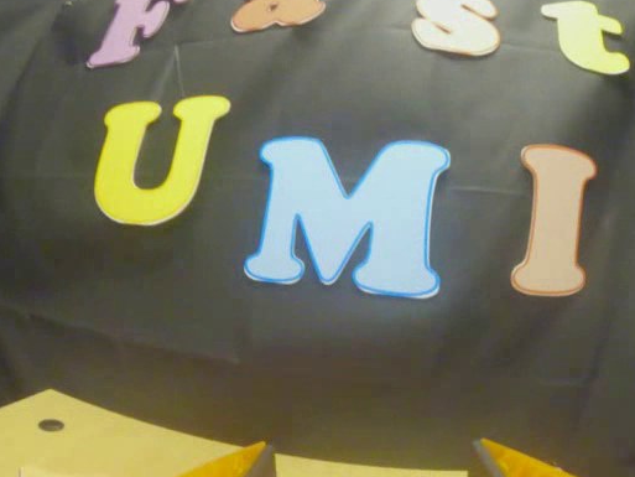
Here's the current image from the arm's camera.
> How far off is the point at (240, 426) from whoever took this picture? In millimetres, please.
Around 670 millimeters.
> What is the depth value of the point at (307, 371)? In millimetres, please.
Around 666 millimeters.
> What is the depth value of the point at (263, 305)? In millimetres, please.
Around 700 millimeters.
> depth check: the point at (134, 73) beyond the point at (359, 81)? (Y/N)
Y.
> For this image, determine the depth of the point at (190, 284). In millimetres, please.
Around 732 millimeters.
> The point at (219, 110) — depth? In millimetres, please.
Around 781 millimeters.
